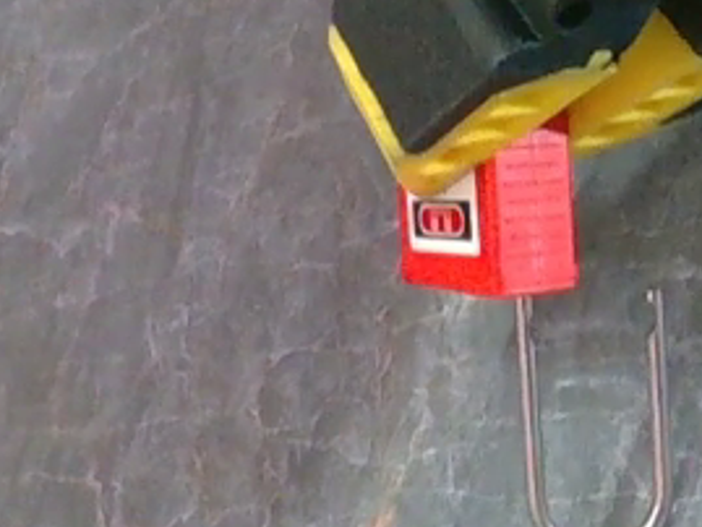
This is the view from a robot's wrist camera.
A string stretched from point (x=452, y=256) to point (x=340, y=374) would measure 6.7 cm.
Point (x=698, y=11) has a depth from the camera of 17.9 cm.
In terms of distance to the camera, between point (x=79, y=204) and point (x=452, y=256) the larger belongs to point (x=79, y=204).
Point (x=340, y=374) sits 27.2 cm from the camera.
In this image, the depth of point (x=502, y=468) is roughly 24.3 cm.
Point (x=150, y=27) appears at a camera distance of 35.6 cm.
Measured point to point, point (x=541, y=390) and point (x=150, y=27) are 19.5 cm apart.
